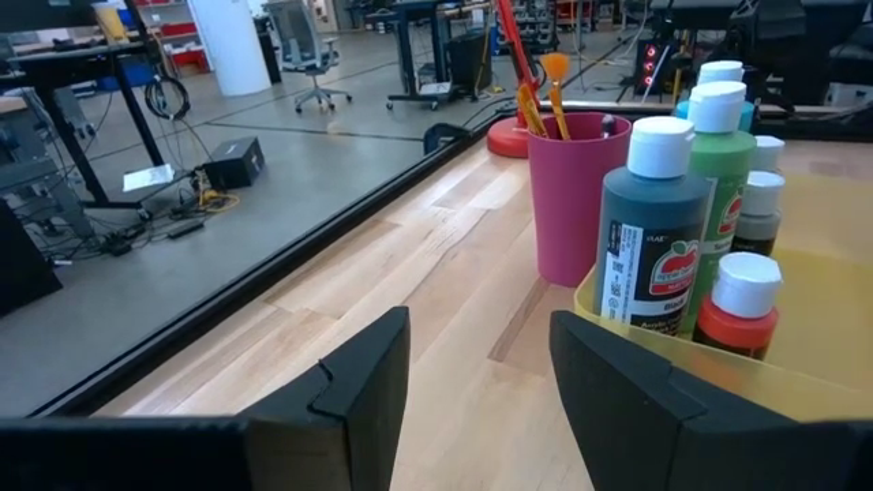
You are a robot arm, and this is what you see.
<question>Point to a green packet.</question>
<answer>can't see any green packet</answer>
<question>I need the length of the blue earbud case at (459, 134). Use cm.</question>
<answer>blue earbud case not visible</answer>
